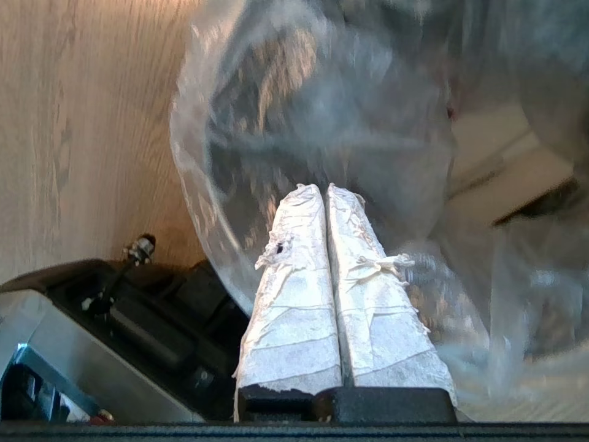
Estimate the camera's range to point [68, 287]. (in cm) 40.5
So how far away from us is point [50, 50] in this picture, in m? 0.626
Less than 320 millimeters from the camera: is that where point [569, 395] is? No
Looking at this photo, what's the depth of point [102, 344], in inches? 14.6
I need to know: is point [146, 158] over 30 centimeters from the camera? Yes
